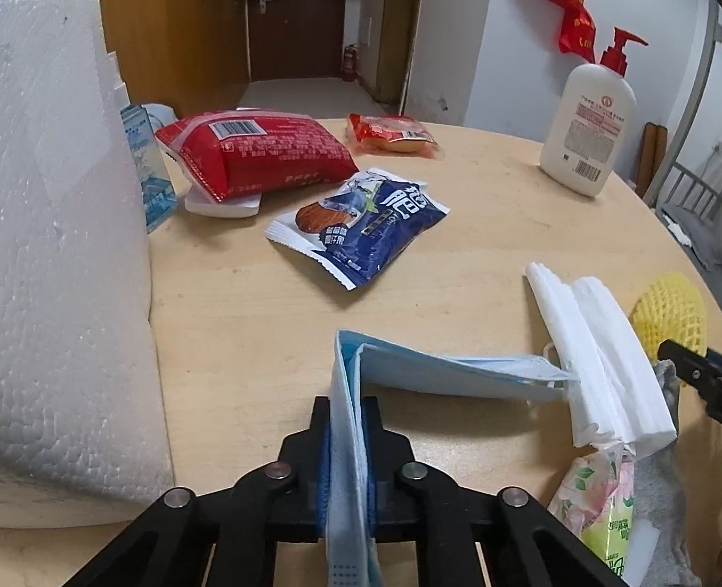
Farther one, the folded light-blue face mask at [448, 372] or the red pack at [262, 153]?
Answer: red pack
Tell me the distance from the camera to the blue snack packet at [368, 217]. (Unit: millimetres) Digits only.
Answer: 182
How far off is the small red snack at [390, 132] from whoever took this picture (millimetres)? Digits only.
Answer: 266
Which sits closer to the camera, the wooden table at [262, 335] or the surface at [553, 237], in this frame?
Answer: wooden table at [262, 335]
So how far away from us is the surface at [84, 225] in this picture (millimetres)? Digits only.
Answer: 74
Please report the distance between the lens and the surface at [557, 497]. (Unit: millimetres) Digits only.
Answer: 92
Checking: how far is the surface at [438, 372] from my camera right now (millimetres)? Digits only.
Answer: 102
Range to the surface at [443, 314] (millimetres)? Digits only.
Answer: 164
